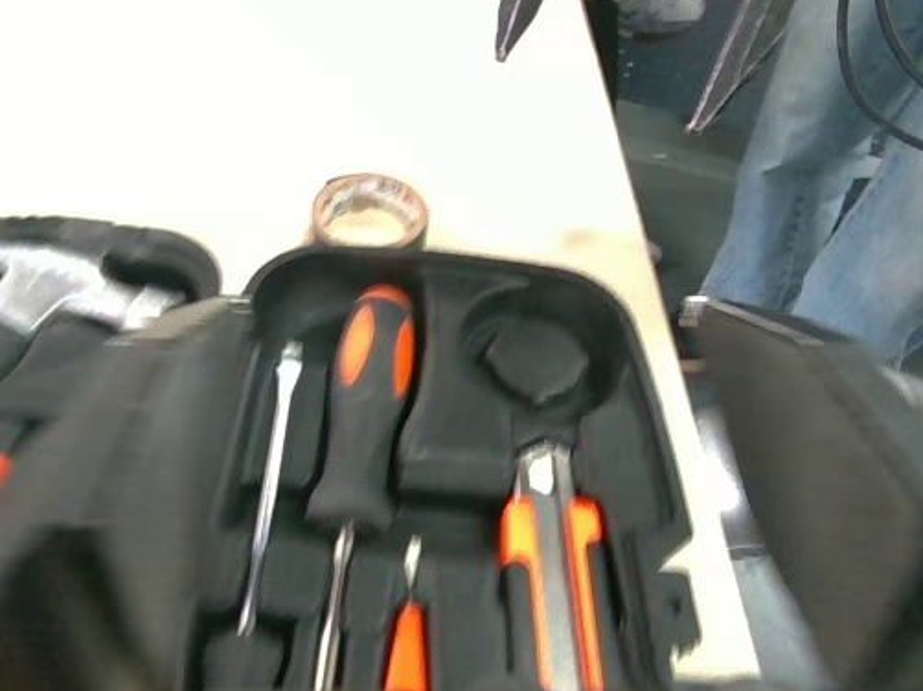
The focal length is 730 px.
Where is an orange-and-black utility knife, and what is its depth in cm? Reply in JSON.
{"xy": [565, 649], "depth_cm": 18.9}
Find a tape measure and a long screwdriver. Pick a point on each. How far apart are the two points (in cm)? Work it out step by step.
Tape measure: pixel (364, 208), depth ≈ 31.6 cm
Long screwdriver: pixel (377, 346), depth ≈ 24.4 cm
Offset across the image ≈ 5.5 cm
Depth offset = 31.6 - 24.4 = 7.2 cm
Total distance = √(offset across the image² + depth offset²) = √(5.5² + 7.2²) = 9.1 cm
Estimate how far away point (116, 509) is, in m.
0.064
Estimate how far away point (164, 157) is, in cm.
32.2
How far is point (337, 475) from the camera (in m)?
0.214
